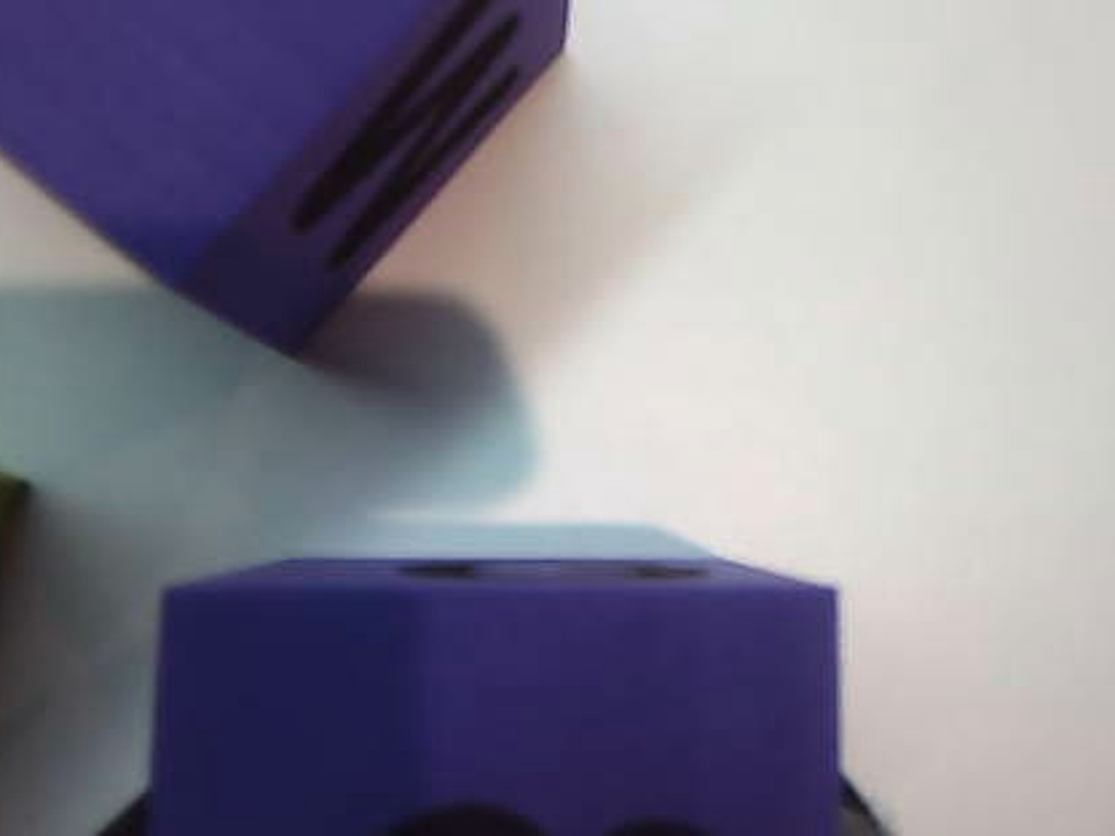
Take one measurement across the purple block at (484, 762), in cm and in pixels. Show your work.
Physical size ≈ 4.6 cm
Endpoints: (156, 762), (837, 762)
Apparent size = 837 - 156 = 681 px
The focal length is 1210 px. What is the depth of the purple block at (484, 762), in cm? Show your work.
Depth = focal length × physical size / apparent size = 1210 × 4.6 / 681 = 8.2 cm
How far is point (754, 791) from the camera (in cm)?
8.5
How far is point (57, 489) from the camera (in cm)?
13.3
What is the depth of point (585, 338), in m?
0.140
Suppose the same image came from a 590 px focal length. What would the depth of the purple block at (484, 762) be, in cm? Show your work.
Depth = focal length × physical size / apparent size = 590 × 4.6 / 681 = 4.0 cm
